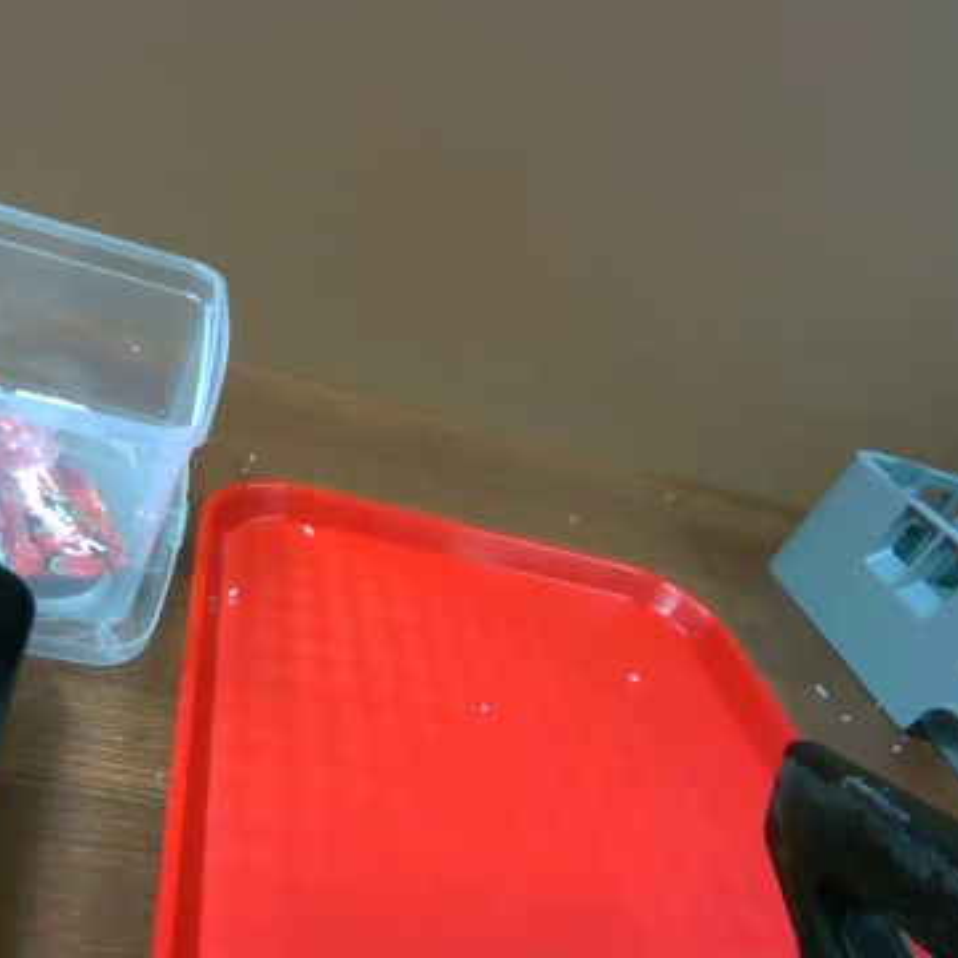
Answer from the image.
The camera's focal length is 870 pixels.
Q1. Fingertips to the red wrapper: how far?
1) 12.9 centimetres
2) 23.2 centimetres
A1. 2

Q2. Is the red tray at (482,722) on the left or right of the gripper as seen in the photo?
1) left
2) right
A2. 2

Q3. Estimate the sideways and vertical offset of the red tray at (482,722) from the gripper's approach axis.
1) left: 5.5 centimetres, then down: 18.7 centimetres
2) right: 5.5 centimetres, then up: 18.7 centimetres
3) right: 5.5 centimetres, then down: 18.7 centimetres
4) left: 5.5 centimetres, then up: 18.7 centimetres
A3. 3

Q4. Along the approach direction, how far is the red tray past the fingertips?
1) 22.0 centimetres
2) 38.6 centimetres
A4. 1

